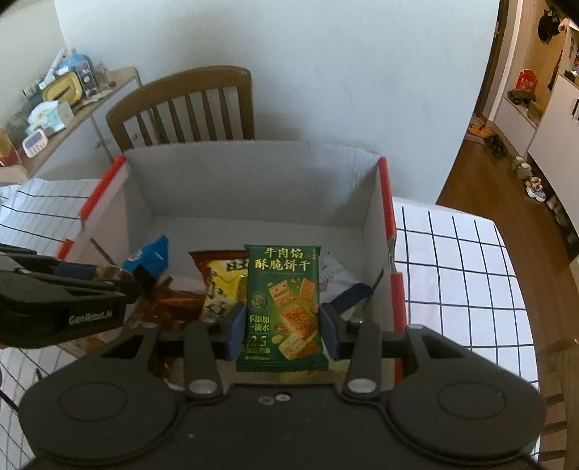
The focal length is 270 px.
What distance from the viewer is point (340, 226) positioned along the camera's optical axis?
312mm

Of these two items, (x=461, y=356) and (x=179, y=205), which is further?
(x=179, y=205)

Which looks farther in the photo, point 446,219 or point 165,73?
point 165,73

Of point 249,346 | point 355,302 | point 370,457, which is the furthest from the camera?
point 355,302

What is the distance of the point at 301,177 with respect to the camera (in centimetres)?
26.4

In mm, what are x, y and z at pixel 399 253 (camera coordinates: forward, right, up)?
(290, 132, -9)

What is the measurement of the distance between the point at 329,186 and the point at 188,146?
15.0 centimetres

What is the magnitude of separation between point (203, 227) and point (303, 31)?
0.750 metres

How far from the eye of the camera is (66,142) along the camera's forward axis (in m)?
0.541

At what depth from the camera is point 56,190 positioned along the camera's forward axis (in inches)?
16.10

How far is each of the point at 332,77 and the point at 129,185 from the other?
795 mm

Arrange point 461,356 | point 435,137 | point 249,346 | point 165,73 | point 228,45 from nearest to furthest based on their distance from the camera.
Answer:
point 461,356, point 249,346, point 228,45, point 165,73, point 435,137

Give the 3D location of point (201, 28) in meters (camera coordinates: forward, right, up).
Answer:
(0.650, -0.277, 0.731)

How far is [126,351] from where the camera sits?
73mm

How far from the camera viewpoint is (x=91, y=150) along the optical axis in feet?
2.149

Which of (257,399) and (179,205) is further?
(179,205)

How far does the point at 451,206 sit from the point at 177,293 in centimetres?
162.9

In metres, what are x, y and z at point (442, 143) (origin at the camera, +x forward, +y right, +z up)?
(0.905, 0.647, 0.419)

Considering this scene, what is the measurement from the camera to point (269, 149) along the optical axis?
24.3 centimetres

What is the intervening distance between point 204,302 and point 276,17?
2.841 feet

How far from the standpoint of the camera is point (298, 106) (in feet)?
2.937

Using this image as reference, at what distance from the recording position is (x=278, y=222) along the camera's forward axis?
321 millimetres

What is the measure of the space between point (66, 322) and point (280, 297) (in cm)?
11.1
